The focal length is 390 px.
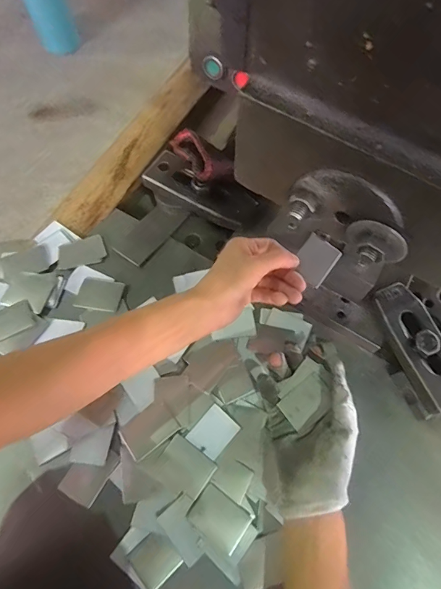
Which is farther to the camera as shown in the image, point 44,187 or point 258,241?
point 44,187

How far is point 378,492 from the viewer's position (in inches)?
15.16

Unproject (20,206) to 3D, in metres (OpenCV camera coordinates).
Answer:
(-0.278, -0.125, 0.557)

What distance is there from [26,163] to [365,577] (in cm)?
65.7

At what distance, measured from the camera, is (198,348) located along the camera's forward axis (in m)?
0.414

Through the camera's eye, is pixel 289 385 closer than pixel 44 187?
Yes

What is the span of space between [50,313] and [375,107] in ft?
1.257

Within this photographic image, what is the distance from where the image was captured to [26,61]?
0.666 meters

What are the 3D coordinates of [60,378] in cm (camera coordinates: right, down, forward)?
(-11.4, 5.9, 29.4)

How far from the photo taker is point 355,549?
375mm

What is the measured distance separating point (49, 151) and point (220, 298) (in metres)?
0.436

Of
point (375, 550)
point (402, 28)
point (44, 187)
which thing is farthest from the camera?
point (44, 187)

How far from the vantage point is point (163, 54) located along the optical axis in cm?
66.5

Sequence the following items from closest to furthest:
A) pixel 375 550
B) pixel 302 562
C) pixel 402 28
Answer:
pixel 402 28 < pixel 302 562 < pixel 375 550

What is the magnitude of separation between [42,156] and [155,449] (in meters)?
0.463

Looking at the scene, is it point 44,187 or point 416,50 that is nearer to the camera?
point 416,50

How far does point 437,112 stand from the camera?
0.529 feet

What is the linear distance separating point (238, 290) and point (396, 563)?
0.291m

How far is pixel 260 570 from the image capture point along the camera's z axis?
345mm

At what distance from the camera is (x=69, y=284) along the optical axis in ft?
1.473

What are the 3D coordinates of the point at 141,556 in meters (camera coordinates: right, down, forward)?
(-0.065, 0.221, 0.352)

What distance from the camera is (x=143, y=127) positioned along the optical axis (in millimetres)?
550
